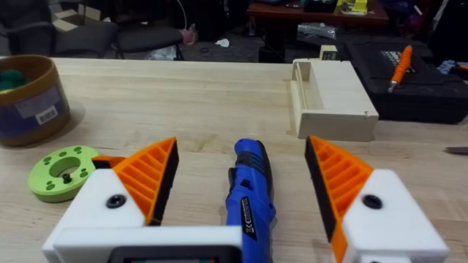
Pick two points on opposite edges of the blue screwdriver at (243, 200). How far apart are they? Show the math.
Physical size: about 5.4 cm
Edge pixels: (225, 200), (273, 200)
Apparent size = 273 - 225 = 48 px
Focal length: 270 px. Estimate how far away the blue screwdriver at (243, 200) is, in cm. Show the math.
Depth = focal length * physical size / apparent size = 270 * 5.4 / 48 = 30.4 cm
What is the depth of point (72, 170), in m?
0.377
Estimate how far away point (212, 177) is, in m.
0.368
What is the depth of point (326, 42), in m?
3.012
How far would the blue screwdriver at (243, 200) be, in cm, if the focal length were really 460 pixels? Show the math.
Depth = focal length * physical size / apparent size = 460 * 5.4 / 48 = 51.8 cm
